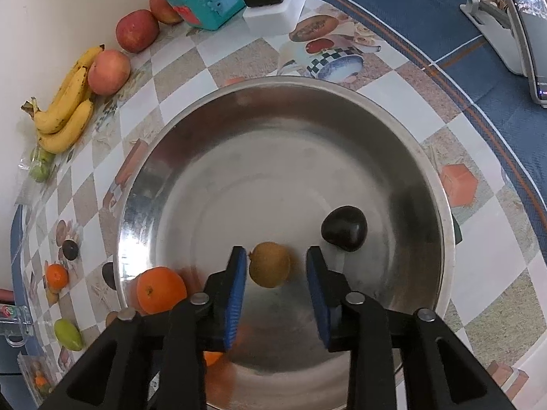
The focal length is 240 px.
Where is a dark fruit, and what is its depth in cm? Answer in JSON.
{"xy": [344, 227], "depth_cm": 12.8}
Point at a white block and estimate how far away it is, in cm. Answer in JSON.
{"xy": [274, 19], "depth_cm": 19.4}
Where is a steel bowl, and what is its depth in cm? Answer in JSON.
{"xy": [252, 165], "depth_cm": 17.9}
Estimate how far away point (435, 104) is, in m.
0.144
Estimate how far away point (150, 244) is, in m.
0.184
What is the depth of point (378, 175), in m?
0.140
